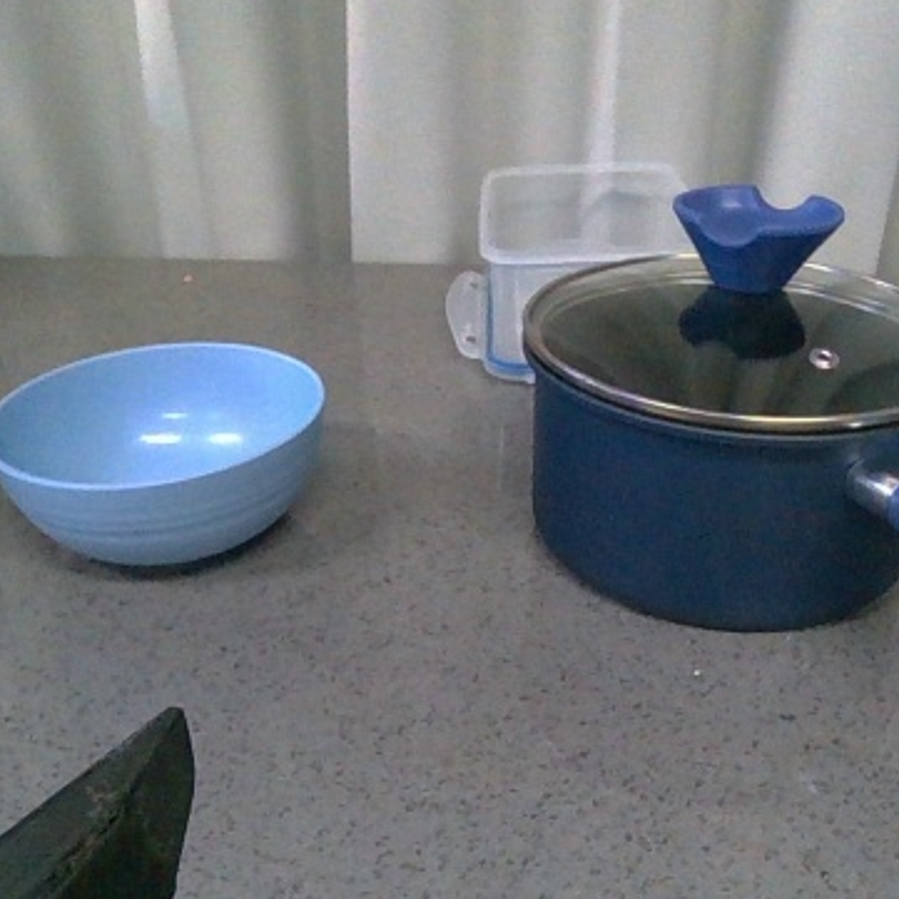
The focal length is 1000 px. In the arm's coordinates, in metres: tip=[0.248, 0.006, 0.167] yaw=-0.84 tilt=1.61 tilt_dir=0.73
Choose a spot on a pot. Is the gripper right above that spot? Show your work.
Pot: at (720, 439)
Spot straight below the gripper: below the image
Gap right in the image ≈ 0.061 m
Gap up in the image ≈ 0.214 m
Image right, in the arm's axes = (cos(yaw), sin(yaw)) = (cos(-0.84), sin(-0.84)) = (0.667, -0.745)
Image up, in the arm's axes = (-sin(yaw), cos(yaw)) = (0.745, 0.667)
Move = gap right * image right + gap up * image up = 0.061 * (0.667, -0.745) + 0.214 * (0.745, 0.667) = (0.200, 0.097) m
Target = tip + move = (0.248, 0.006) + (0.200, 0.097) = (0.448, 0.103) m
Distance to move = sqrt(0.200^2 + 0.097^2) = 0.222 m
Lined up (within 0.02 m)? 0.222 >= 0.02, so no
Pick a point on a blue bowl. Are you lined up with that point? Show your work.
Blue bowl: at (155, 454)
Spot straight below the gripper: below the image
Gap right in the image ≈ -0.168 m
Gap up in the image ≈ 0.337 m
Image right, in the arm's axes = (cos(yaw), sin(yaw)) = (cos(-0.84), sin(-0.84)) = (0.667, -0.745)
Image up, in the arm's axes = (-sin(yaw), cos(yaw)) = (0.745, 0.667)
Move = gap right * image right + gap up * image up = -0.168 * (0.667, -0.745) + 0.337 * (0.745, 0.667) = (0.139, 0.350) m
Target = tip + move = (0.248, 0.006) + (0.139, 0.350) = (0.387, 0.356) m
Distance to move = sqrt(0.139^2 + 0.350^2) = 0.377 m
Lined up (within 0.02 m)? 0.377 >= 0.02, so no
